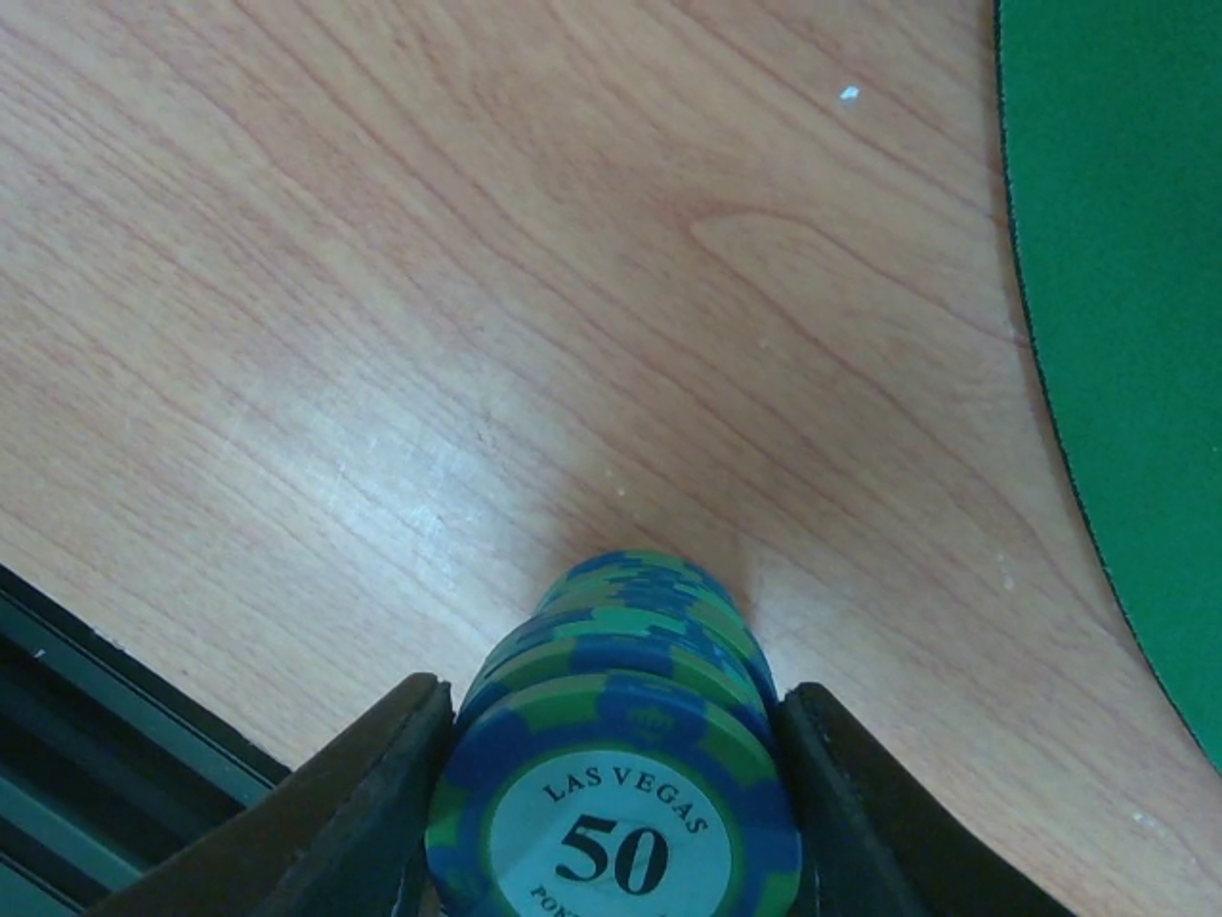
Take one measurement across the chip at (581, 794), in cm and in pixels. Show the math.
Actual span ~ 3.6 cm
Edges: (436, 794), (783, 794)
Span in the image = 783 - 436 = 347 px
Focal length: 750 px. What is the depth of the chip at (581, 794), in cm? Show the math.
Distance from the camera = focal length * actual span / span in the image = 750 * 3.6 / 347 = 7.8 cm
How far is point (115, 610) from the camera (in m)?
0.138
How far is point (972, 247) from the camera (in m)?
0.114
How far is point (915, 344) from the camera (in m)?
0.118
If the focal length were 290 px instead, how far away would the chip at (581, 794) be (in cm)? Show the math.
Distance from the camera = focal length * actual span / span in the image = 290 * 3.6 / 347 = 3.0 cm
